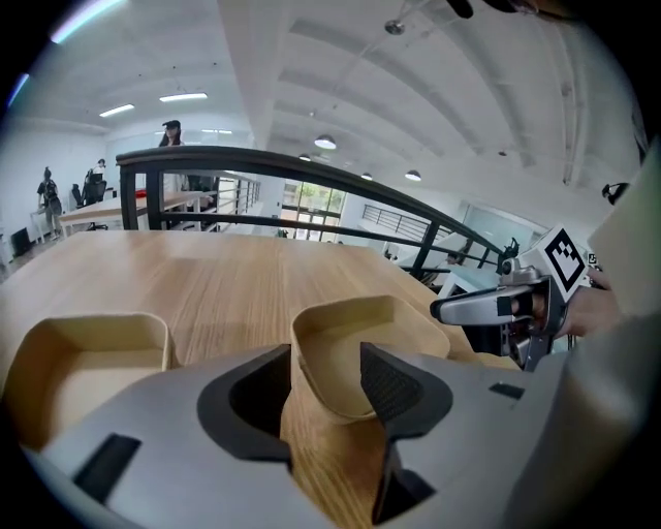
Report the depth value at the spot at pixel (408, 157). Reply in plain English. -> 4.99 m, roughly.
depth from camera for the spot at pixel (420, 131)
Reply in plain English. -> Maybe 3.37 m.
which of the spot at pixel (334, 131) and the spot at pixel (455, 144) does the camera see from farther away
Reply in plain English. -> That would be the spot at pixel (334, 131).
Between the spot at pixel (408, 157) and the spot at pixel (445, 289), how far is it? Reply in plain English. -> 6.53 m
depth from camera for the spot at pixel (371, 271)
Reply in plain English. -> Looks like 0.41 m.
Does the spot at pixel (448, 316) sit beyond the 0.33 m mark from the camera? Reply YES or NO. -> NO
